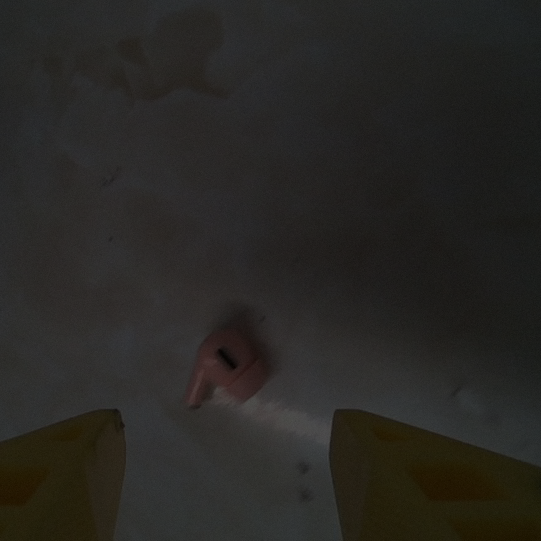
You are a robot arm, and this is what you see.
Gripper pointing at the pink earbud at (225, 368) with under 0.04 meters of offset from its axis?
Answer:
Yep.
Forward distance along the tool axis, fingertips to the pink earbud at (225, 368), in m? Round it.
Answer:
0.04
